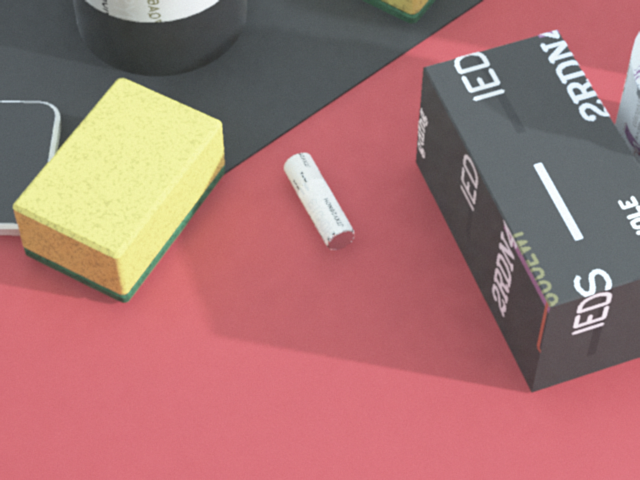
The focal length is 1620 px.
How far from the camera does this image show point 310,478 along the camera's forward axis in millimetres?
687

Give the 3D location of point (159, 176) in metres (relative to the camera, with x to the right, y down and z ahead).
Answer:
(-0.072, -0.029, 0.727)

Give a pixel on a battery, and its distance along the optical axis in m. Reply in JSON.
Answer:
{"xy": [319, 201], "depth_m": 0.753}

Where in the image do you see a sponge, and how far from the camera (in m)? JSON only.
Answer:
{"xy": [121, 189], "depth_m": 0.723}

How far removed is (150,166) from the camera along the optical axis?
731mm

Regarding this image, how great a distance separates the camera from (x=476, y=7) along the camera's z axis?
842mm

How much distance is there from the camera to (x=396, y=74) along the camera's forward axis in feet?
2.677

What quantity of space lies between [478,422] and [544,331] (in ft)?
0.192

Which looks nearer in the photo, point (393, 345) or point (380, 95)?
point (393, 345)

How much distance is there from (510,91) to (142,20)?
0.607 feet

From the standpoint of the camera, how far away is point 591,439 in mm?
697

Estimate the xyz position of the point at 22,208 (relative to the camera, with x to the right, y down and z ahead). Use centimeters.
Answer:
(-13.2, -1.4, 71.8)

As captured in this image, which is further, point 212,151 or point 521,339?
point 212,151

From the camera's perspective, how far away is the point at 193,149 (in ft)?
2.416

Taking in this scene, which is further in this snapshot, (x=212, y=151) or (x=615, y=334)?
(x=212, y=151)

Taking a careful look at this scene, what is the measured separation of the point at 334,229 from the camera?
2.441 feet

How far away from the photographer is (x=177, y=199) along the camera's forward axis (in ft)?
2.414

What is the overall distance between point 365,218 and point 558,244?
0.123 metres

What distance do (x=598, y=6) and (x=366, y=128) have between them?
5.78 inches
